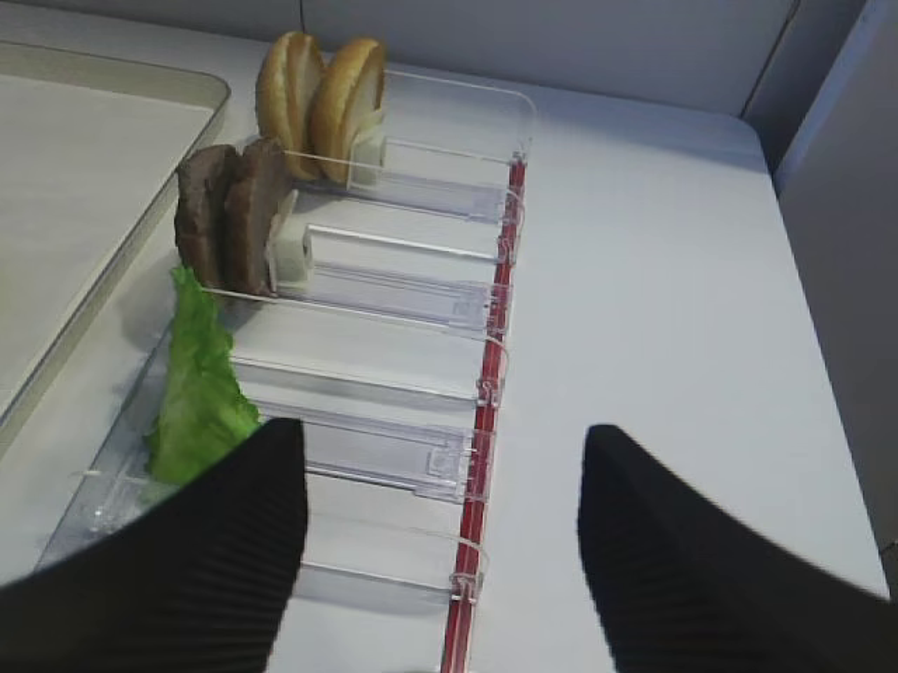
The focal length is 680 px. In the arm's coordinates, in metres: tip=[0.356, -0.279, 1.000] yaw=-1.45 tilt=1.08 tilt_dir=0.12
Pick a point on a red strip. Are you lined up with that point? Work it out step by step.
Red strip: at (459, 624)
Spot straight below the gripper: below the picture
Offset right in the picture ~ 0.007 m
Offset up in the picture ~ 0.032 m
Picture right, in the arm's axes = (cos(yaw), sin(yaw)) = (cos(-1.45), sin(-1.45)) = (0.121, -0.993)
Picture up, in the arm's axes = (-sin(yaw), cos(yaw)) = (0.993, 0.121)
Move = offset right * picture right + offset up * picture up = 0.007 * (0.121, -0.993) + 0.032 * (0.993, 0.121) = (0.033, -0.003) m
Goal = tip + move = (0.356, -0.279) + (0.033, -0.003) = (0.389, -0.282) m
Distance to move = sqrt(0.033**2 + (-0.003)**2) = 0.033 m
Lined up (within 0.02 m)? 0.033 >= 0.02, so no
